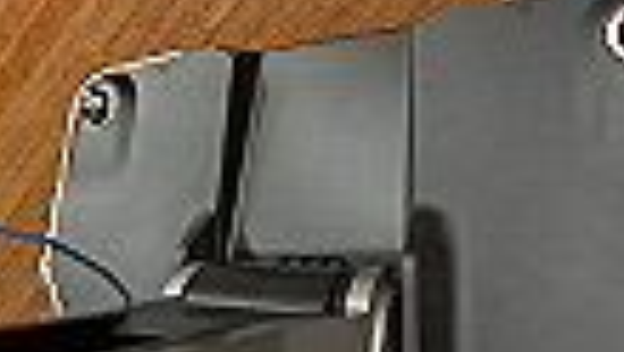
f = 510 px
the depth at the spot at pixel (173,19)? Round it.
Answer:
35 inches
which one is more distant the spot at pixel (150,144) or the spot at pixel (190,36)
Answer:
The spot at pixel (190,36)
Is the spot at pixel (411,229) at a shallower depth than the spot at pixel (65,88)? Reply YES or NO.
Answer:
YES
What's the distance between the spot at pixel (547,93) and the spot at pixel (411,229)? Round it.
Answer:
6 inches
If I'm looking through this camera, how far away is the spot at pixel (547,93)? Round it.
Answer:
16 inches
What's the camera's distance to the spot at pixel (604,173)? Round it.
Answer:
15 inches
